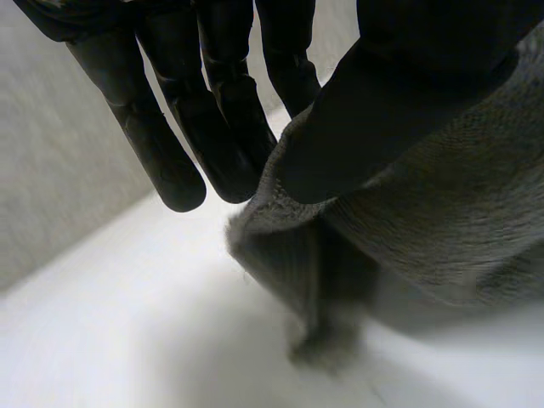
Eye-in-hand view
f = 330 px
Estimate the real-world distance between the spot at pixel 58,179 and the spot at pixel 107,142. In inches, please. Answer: It comes to 3.7in.
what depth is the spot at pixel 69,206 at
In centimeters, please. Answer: It's 50.9cm away.
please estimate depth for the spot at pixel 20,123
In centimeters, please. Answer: 46.5cm, roughly.
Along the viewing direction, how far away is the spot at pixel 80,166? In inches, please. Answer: Roughly 20.3in.
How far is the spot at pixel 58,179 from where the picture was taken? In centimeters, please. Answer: 49.7cm from the camera.
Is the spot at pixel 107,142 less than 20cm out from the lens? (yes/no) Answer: no
